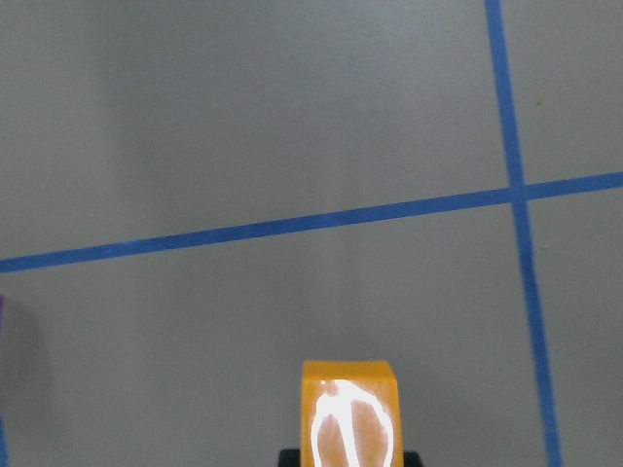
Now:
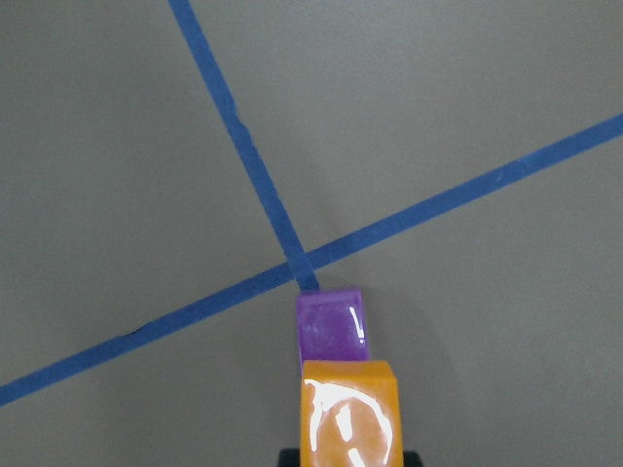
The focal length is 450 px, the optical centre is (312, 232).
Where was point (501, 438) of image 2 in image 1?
[65, 422]
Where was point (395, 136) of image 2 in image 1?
[48, 202]
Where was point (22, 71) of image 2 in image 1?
out of view
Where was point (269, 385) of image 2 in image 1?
out of view
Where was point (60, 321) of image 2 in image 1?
out of view
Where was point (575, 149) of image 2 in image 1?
[162, 247]
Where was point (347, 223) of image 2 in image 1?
[3, 252]
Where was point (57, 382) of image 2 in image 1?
out of view
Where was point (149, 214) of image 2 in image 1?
out of view
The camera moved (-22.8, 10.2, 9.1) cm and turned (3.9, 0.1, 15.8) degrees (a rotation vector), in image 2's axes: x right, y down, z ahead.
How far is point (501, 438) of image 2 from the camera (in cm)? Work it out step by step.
In image 1: (65, 422)
Lens distortion: small
Corrected for the turn = (65, 422) rotated by (-3.9, -0.1, -15.8) degrees = (123, 523)
Parallax in x = 123 - 501 = -378 px
Pixels from centre = 123 - 312 = -189 px
Depth = (focal length · move right - pixels from centre · move ahead) / parallax = (450 · (-22.8) - (-189) · 9.1) / (-378) = (-10260 - (-1719.9)) / (-378) = -8540.1 / (-378) = 22.6 cm
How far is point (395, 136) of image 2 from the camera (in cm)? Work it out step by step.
In image 1: (48, 202)
Lens distortion: small
Corrected for the turn = (48, 202) rotated by (-3.9, -0.1, -15.8) degrees = (52, 306)
Parallax in x = 52 - 395 = -343 px
Pixels from centre = 52 - 312 = -260 px
Depth = (focal length · move right - pixels from centre · move ahead) / parallax = (450 · (-22.8) - (-260) · 9.1) / (-343) = (-10260 - (-2366)) / (-343) = -7894 / (-343) = 23.0 cm
